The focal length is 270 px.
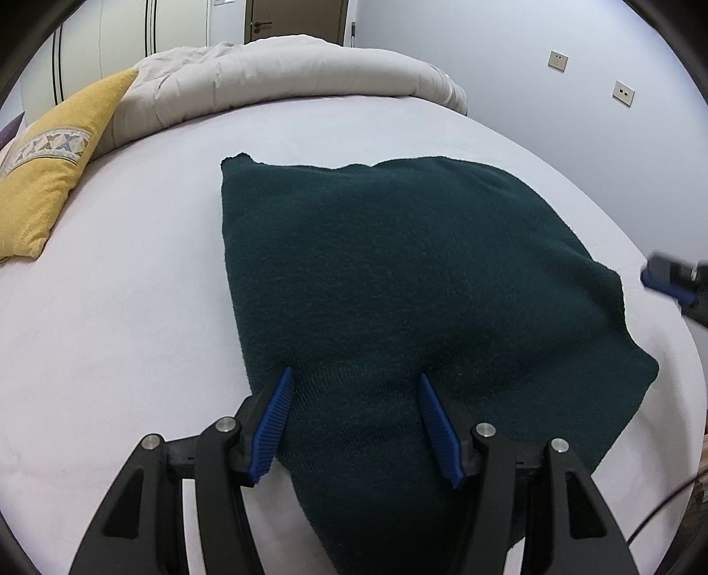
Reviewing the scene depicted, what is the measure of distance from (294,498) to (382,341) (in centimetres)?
8.4

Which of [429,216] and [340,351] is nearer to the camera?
[340,351]

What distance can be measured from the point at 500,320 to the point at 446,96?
0.742 meters

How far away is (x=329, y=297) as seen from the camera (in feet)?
0.423

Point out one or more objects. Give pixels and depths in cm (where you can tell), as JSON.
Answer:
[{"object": "rolled beige duvet", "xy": [288, 75], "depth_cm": 43.0}, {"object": "yellow cushion", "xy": [49, 177]}, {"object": "white bed", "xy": [124, 310], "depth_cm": 15.1}, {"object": "dark green fleece garment", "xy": [398, 288], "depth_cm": 13.0}]

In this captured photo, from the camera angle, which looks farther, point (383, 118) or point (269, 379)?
point (383, 118)

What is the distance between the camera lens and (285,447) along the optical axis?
9.9 cm

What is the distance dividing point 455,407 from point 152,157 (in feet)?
1.742

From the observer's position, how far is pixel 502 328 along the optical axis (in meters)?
0.127

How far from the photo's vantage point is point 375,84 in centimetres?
49.9

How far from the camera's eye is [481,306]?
0.423ft

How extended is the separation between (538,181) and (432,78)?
0.445 metres

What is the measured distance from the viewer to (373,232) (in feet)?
0.470

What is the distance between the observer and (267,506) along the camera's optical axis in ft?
0.303

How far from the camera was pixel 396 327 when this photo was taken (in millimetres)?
122

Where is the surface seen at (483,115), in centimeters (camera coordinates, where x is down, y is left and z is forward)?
(-101.0, -68.5, 106.3)

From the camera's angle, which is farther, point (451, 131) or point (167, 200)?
point (451, 131)

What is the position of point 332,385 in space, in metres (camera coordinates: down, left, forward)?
(0.033, 0.009, 0.110)
